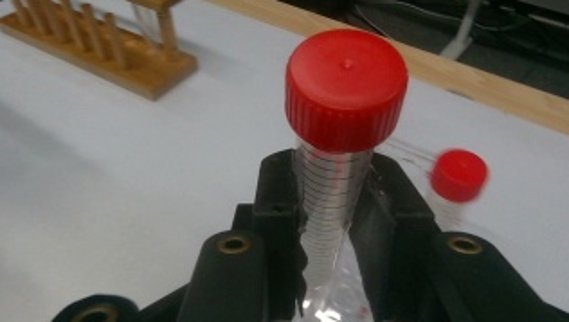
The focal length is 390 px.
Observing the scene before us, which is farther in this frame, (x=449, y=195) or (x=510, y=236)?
(x=510, y=236)

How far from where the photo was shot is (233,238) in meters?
0.072

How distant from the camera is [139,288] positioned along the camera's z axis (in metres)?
0.247

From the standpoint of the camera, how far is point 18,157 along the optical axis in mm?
321

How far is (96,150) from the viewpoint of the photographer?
330 millimetres

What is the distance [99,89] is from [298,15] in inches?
11.49

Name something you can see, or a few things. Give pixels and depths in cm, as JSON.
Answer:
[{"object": "wooden rack", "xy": [90, 29], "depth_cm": 37.0}, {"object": "tube", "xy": [337, 191], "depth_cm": 7.9}, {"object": "red cap", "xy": [346, 87], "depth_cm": 5.5}]

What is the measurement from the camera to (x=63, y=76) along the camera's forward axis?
39.9cm

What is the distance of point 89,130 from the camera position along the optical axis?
0.346m

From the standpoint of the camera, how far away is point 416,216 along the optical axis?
2.84 inches

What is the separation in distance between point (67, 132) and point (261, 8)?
0.333 meters

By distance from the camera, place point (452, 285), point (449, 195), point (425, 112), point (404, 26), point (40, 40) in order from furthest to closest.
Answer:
1. point (404, 26)
2. point (40, 40)
3. point (425, 112)
4. point (449, 195)
5. point (452, 285)

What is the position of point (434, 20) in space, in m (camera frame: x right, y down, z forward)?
(0.703, -0.656, 1.821)

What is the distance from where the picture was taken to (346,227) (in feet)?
0.315

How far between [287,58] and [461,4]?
1853mm

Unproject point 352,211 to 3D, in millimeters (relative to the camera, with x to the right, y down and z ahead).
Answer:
(16, 12, 91)

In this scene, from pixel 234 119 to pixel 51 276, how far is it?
19.0 cm

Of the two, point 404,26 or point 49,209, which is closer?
point 49,209
